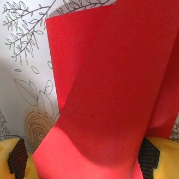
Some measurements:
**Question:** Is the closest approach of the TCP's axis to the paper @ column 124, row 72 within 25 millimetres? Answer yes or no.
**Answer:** no

